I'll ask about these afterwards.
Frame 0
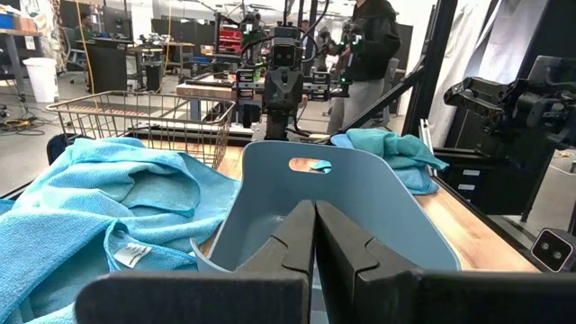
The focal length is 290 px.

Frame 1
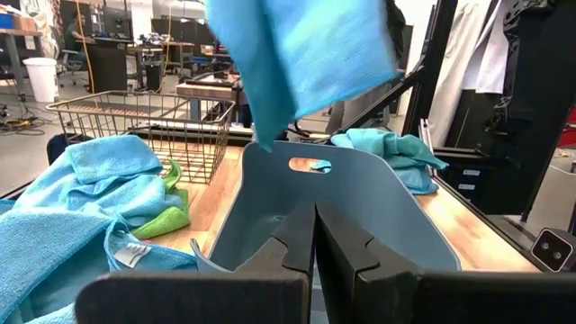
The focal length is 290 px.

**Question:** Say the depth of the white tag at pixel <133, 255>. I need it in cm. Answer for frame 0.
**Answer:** ~27.6 cm.

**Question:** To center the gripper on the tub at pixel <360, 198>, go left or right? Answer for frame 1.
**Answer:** Right.

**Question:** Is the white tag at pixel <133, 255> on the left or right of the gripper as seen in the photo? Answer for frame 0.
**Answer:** Left.

